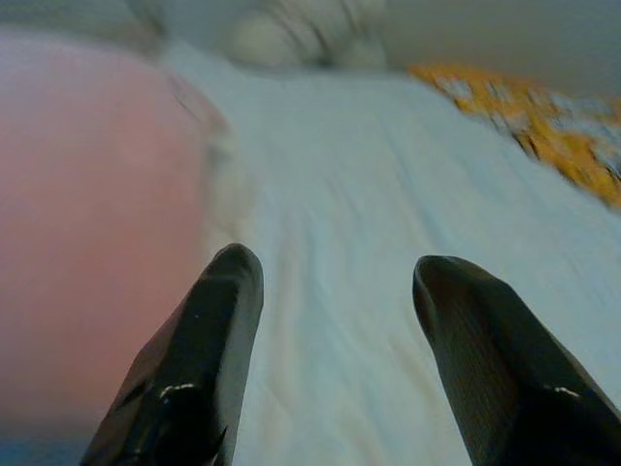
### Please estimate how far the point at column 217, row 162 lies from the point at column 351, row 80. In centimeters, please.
It comes to 59.7cm.

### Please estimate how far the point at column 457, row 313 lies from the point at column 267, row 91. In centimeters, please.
It comes to 79.8cm.

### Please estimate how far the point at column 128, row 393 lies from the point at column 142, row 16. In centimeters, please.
It comes to 115.2cm.

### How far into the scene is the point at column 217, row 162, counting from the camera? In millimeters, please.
Somewhere near 497mm.

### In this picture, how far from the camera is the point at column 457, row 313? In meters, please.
It's 0.080m away.

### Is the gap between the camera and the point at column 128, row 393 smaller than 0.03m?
no

